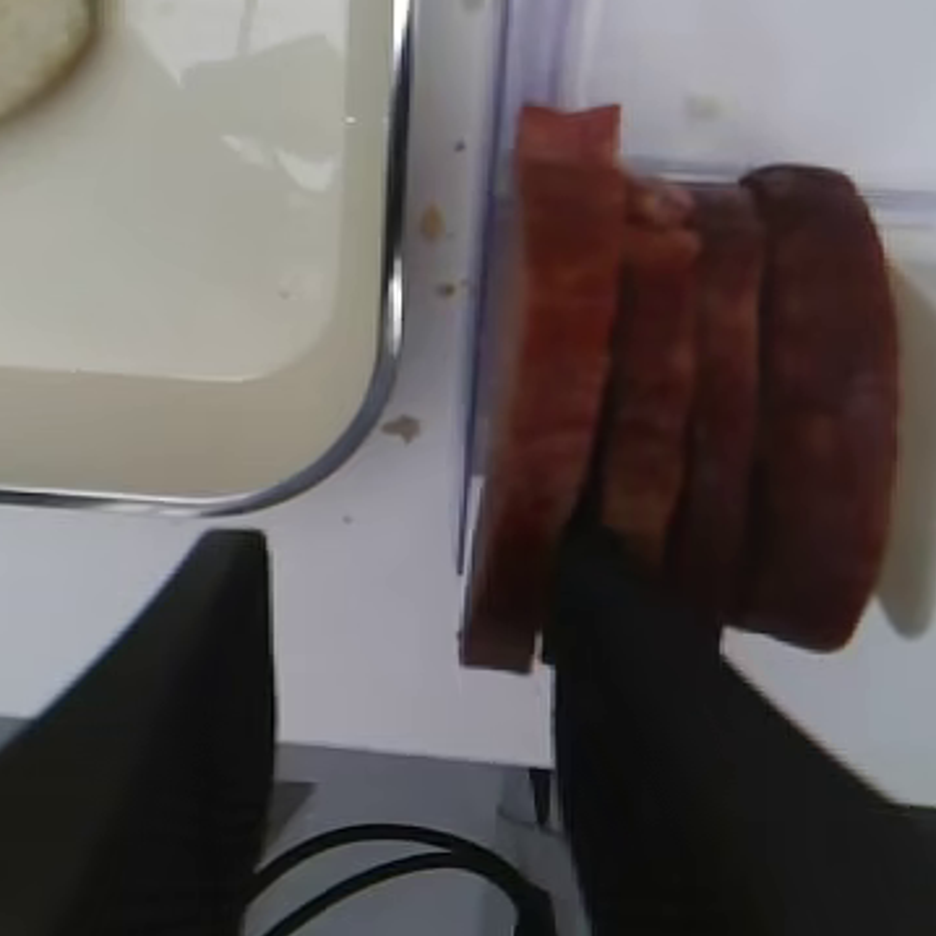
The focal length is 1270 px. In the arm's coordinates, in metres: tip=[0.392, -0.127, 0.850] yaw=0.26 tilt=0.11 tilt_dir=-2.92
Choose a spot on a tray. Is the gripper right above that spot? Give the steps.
Tray: at (251, 6)
Going straight down, the gripper lands at: (472, 300)
Offset right in the image ≈ -0.032 m
Offset up in the image ≈ 0.045 m
Image right, in the arm's axes = (cos(yaw), sin(yaw)) = (cos(0.26), sin(0.26)) = (0.966, 0.257)
Image up, in the arm's axes = (-sin(yaw), cos(yaw)) = (-0.257, 0.966)
Move = offset right × image right + offset up × image up = -0.032 × (0.966, 0.257) + 0.045 × (-0.257, 0.966) = (-0.042, 0.035) m
Target = tip + move = (0.392, -0.127) + (-0.042, 0.035) = (0.350, -0.092) m
Length of the move = √((-0.042)² + 0.035²) = 0.055 m
Lined up (within 0.02 m)? 0.055 ≥ 0.02, so no
